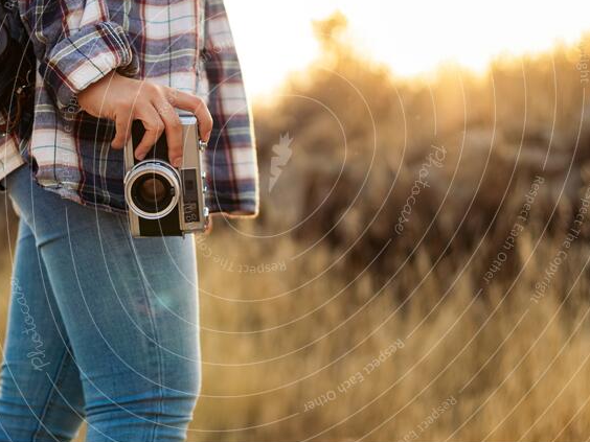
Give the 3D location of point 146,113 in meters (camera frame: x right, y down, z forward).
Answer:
(-0.19, -0.14, 1.00)

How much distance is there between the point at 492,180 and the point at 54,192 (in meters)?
1.88

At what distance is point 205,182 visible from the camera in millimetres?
1075

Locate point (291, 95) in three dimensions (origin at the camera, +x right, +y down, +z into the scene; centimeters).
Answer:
(-1, -50, 319)

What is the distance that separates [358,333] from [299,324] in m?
0.19

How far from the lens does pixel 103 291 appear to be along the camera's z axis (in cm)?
108

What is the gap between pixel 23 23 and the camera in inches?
42.5

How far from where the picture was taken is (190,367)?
1133 mm

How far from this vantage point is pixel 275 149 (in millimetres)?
3217

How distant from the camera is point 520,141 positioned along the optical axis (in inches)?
106

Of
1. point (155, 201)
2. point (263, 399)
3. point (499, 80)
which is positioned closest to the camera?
point (155, 201)

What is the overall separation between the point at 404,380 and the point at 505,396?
288 millimetres

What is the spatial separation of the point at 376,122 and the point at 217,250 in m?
0.77

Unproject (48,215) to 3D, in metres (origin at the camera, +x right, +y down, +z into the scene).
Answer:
(-0.33, -0.01, 1.08)

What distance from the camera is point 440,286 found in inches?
102

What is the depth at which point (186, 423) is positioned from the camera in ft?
3.85

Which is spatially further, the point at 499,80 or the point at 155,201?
the point at 499,80

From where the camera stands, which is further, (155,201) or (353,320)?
(353,320)

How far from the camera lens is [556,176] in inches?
101

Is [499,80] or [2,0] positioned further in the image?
[499,80]

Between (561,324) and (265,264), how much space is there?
1.01 m

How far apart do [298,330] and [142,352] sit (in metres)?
1.51

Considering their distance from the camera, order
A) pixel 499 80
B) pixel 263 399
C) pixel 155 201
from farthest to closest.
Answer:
pixel 499 80 > pixel 263 399 > pixel 155 201
